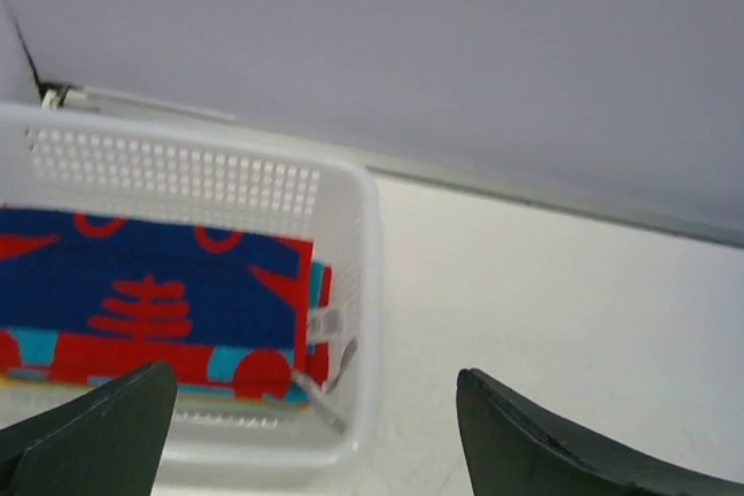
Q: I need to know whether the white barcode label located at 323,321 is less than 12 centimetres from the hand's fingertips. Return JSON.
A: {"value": false}
